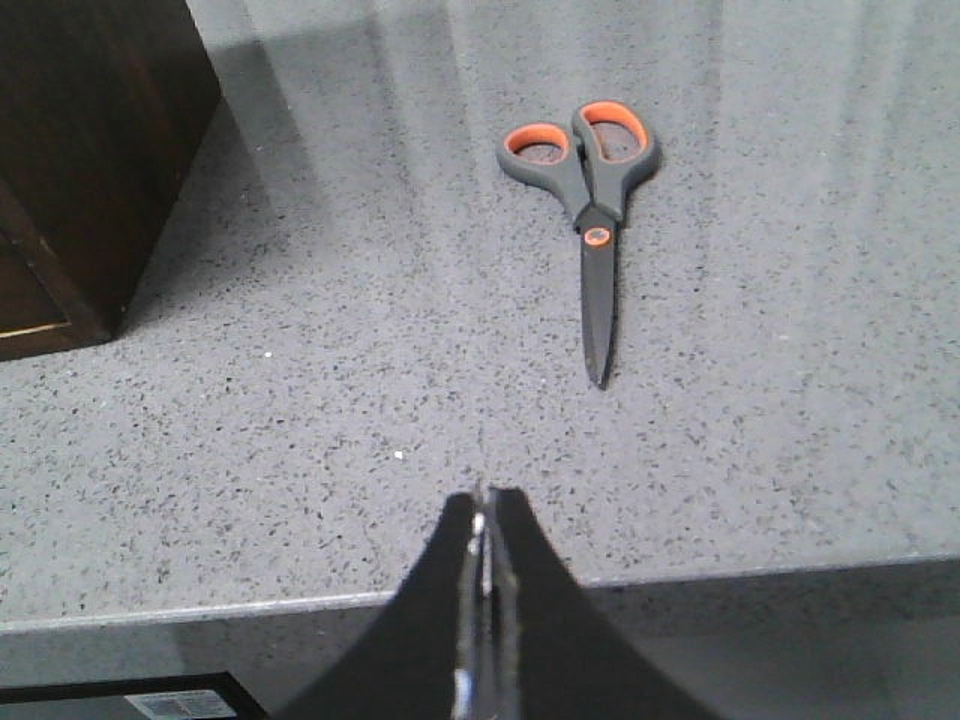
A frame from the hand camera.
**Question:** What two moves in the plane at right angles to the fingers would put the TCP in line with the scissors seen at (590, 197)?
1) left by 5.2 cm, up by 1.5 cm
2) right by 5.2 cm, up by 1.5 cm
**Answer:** 2)

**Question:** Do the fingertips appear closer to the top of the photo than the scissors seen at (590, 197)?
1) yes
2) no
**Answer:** 2)

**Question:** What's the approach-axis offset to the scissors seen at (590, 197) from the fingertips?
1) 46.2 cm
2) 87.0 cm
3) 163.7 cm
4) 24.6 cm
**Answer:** 4)

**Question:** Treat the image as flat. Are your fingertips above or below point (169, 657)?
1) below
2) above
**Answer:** 2)

